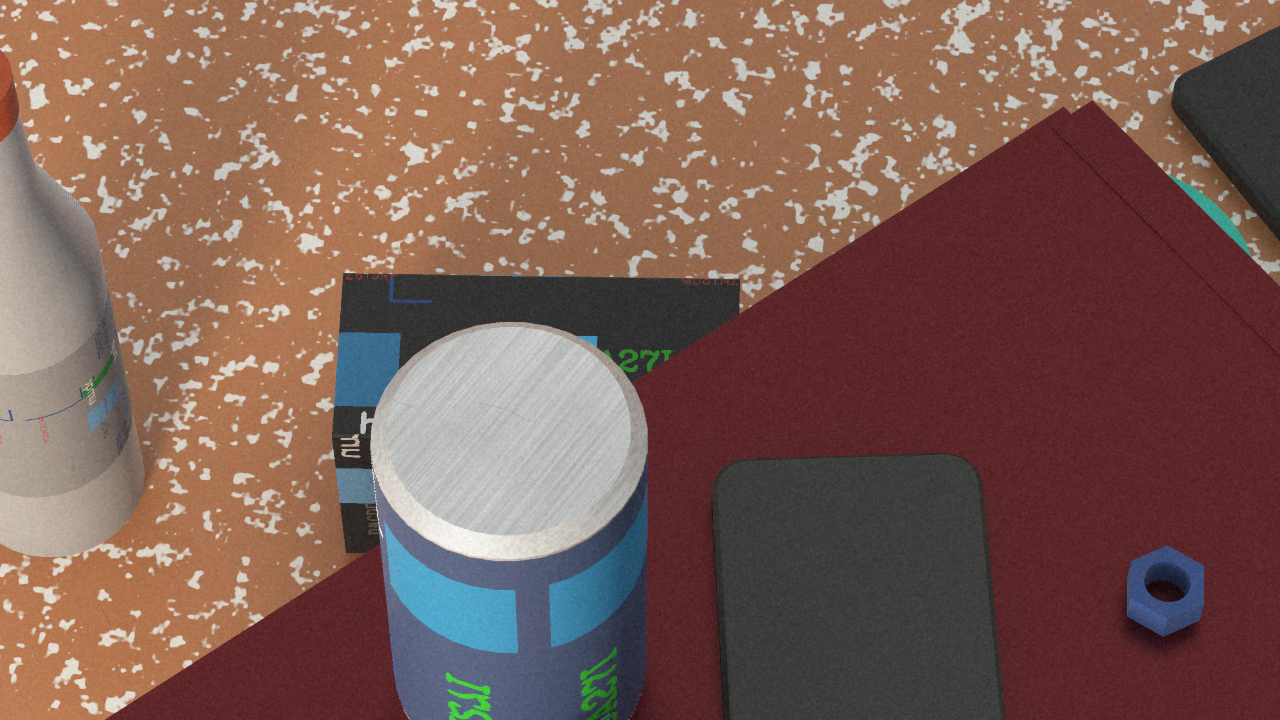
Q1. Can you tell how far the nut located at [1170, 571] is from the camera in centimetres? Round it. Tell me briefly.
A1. Its depth is about 105 centimeters.

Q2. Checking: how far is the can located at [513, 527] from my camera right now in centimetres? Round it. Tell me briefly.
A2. Somewhere near 93 centimeters.

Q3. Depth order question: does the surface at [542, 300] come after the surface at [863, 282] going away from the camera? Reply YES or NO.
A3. YES

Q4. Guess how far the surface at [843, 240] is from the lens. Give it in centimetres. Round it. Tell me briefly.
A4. 141 centimeters.

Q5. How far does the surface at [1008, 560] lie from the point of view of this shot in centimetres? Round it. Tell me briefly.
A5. 106 centimeters from the camera.

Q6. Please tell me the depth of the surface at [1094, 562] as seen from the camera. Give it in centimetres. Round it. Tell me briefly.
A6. The surface at [1094, 562] sits about 106 centimeters away.

